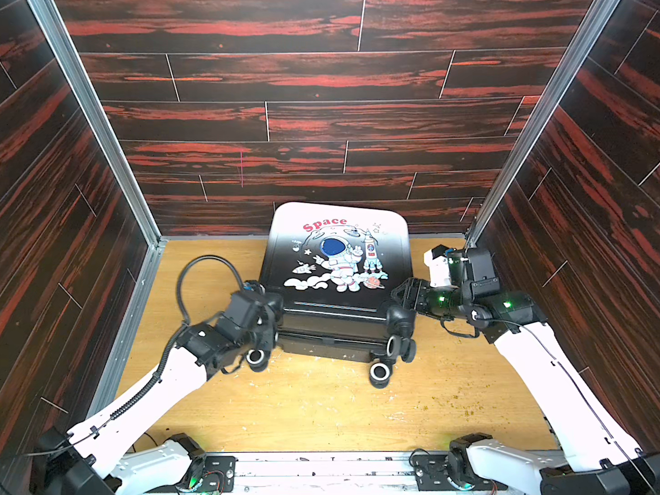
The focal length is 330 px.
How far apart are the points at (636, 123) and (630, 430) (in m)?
0.61
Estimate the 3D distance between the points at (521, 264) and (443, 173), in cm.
35.8
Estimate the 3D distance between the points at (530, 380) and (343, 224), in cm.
58.2
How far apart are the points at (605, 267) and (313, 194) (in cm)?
76.1
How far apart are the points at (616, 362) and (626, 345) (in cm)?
4.5
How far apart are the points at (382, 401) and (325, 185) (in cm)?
66.0
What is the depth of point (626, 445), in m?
0.39
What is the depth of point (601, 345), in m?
0.73
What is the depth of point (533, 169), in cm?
93.8
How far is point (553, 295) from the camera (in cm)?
86.1
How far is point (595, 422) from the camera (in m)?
0.40
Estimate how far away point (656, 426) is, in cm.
62.2
